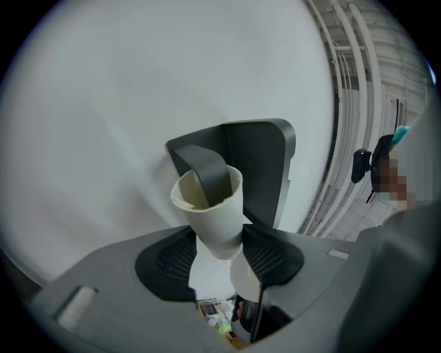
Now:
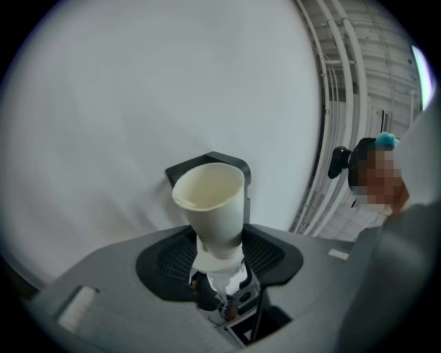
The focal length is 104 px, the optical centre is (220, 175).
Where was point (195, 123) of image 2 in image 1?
[205, 85]
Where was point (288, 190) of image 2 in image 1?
[304, 182]
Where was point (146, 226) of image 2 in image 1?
[144, 220]
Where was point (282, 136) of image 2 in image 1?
[301, 118]
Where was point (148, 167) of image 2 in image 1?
[144, 138]
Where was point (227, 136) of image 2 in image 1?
[244, 107]
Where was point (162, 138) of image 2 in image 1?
[164, 101]
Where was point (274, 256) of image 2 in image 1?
on the gripper
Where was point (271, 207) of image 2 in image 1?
[288, 200]
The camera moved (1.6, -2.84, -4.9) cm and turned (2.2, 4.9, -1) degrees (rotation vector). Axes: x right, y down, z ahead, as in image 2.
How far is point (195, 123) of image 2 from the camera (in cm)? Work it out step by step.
Match in image 1: (205, 85)
Lens distortion: too large to triangulate
Depth ≈ 16.9 cm
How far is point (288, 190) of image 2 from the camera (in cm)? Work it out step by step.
Match in image 1: (304, 182)
Lens distortion: too large to triangulate
Depth ≈ 66.8 cm
